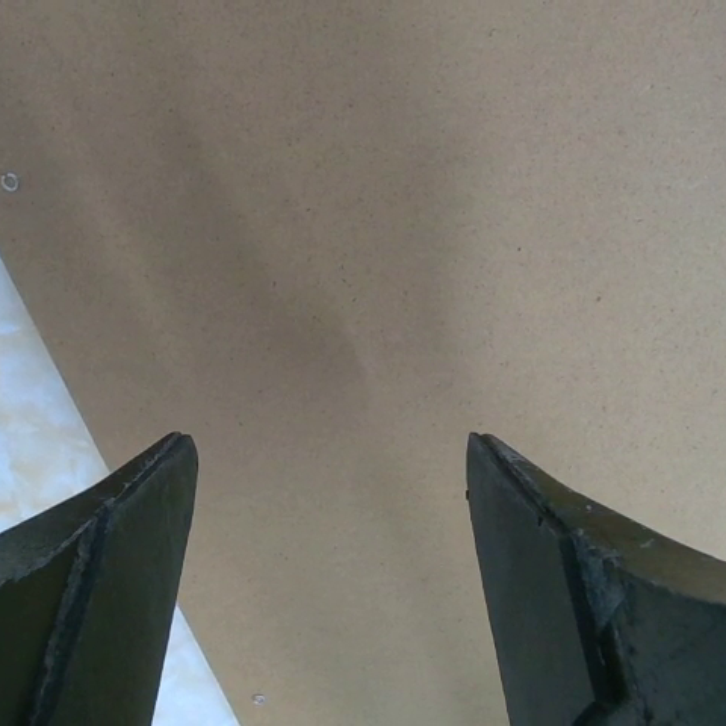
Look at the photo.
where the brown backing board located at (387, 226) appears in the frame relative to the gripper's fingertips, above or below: above
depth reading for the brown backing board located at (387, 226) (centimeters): 18.0
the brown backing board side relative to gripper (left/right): right
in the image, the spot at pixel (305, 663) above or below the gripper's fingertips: below
